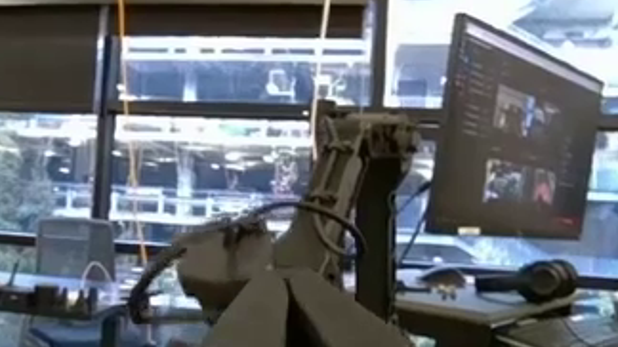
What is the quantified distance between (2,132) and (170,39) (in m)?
1.04

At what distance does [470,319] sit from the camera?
3.444 ft

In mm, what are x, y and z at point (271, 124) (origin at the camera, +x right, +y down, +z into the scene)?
(-196, -242, 3098)

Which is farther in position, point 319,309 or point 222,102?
point 222,102

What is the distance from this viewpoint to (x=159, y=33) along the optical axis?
310.5 cm

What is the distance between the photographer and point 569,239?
1.34 metres

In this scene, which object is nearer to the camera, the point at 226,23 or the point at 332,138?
the point at 332,138

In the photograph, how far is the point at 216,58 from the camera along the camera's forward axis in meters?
3.10

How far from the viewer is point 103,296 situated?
208.7 cm

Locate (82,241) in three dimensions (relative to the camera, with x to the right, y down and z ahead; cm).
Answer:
(-107.0, 32.0, 279.9)

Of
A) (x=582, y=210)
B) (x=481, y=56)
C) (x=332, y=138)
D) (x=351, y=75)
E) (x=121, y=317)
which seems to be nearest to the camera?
(x=332, y=138)

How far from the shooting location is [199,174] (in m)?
3.11

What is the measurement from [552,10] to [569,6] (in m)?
0.08

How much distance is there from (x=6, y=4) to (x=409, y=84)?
2116mm

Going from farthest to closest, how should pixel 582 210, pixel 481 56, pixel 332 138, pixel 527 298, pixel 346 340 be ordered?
pixel 582 210 > pixel 527 298 > pixel 481 56 > pixel 332 138 > pixel 346 340

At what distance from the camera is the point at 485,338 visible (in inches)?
40.97

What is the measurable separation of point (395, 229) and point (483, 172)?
44.4cm

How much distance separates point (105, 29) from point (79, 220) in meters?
1.01

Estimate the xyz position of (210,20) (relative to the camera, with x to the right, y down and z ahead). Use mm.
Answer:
(-504, -776, 3100)

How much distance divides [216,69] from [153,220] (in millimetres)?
834

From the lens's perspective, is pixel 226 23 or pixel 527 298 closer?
pixel 527 298

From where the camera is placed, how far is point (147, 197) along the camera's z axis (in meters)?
3.11

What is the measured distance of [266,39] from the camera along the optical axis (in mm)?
3094
